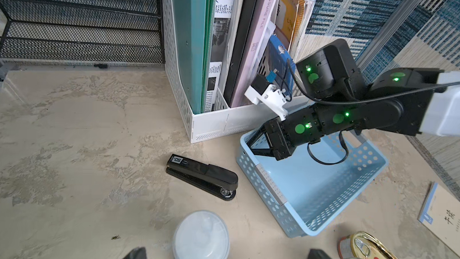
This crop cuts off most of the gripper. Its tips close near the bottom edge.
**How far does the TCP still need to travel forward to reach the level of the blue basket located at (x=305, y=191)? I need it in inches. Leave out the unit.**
11.5

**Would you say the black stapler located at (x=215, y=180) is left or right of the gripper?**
left

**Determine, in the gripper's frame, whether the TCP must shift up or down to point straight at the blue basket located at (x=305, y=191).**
down

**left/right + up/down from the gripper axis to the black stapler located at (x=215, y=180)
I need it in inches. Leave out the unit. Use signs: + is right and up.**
-1.0, -4.8

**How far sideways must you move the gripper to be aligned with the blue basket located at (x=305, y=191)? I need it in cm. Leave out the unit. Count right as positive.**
+17.5

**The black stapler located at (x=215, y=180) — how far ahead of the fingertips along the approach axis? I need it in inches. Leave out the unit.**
9.3

